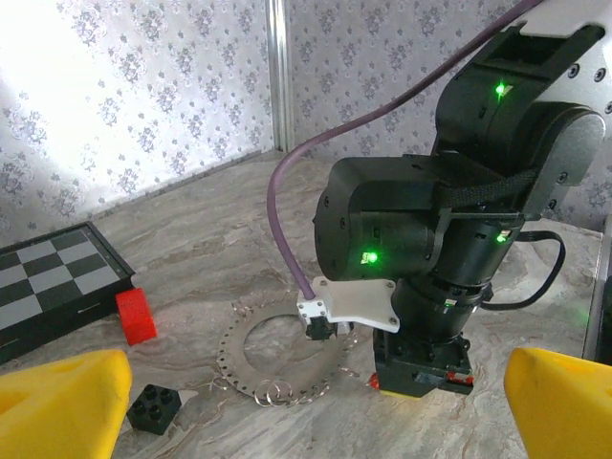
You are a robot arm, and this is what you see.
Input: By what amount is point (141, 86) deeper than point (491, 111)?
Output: 48 cm
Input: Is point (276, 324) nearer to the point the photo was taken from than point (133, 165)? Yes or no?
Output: Yes
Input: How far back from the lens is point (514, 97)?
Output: 19 cm
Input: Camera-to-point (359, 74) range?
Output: 83 cm
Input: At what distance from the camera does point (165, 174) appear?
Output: 78 cm
